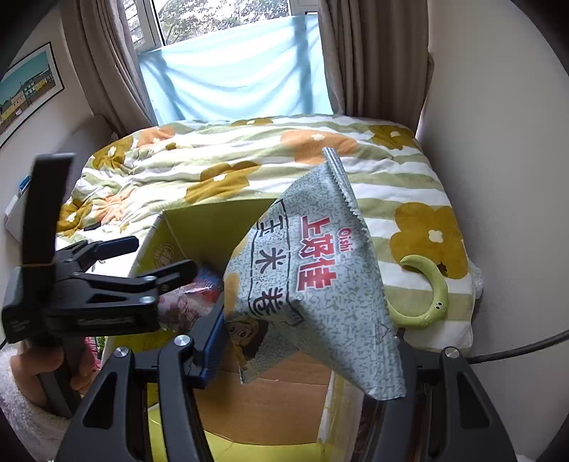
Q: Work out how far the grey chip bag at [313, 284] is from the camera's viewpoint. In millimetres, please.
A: Roughly 73 millimetres.
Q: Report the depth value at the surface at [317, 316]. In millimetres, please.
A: It's about 68 millimetres away.
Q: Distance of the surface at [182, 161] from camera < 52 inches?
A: yes
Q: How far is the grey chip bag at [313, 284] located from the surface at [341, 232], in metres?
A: Somewhere around 0.023 metres.
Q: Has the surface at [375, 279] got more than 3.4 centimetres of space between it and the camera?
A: yes
